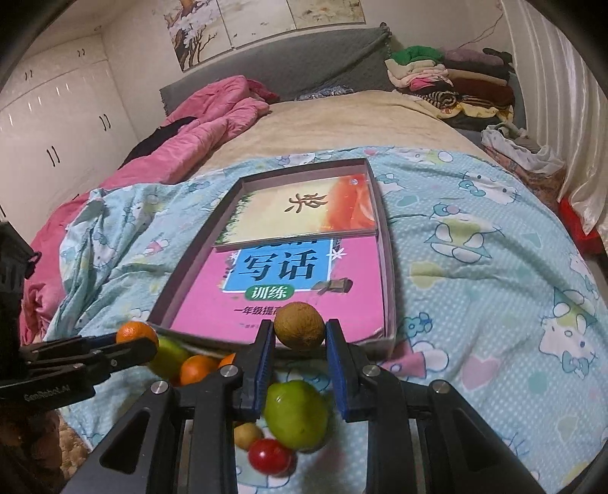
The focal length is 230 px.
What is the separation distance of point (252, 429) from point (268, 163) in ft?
1.513

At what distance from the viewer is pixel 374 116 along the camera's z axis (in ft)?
2.160

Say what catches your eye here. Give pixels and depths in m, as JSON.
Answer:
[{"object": "small brown fruit", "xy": [299, 325], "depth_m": 0.109}, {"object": "red tomato", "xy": [271, 456], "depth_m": 0.115}, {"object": "small yellowish fruit", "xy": [248, 435], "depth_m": 0.135}, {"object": "green fruit", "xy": [296, 414], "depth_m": 0.125}]

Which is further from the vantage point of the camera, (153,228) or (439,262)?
(153,228)

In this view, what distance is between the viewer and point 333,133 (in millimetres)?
576

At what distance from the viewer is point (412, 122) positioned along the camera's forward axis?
22.09 inches

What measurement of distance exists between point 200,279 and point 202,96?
70.74 inches

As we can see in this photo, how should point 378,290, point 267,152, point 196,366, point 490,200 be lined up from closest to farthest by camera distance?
point 196,366
point 378,290
point 490,200
point 267,152

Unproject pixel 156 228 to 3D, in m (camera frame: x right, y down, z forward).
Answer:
(-0.287, -0.075, 0.393)

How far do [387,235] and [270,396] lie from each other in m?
0.161

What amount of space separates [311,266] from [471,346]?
0.167m

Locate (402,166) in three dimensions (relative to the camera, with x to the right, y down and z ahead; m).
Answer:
(0.171, -0.167, 0.341)

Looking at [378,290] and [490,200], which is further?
[490,200]

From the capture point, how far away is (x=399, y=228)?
24.1 centimetres

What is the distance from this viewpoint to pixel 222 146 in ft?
2.625

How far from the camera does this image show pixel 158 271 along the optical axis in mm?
290

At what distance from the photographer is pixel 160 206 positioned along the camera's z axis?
0.463 meters

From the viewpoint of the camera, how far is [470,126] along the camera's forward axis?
95.3cm
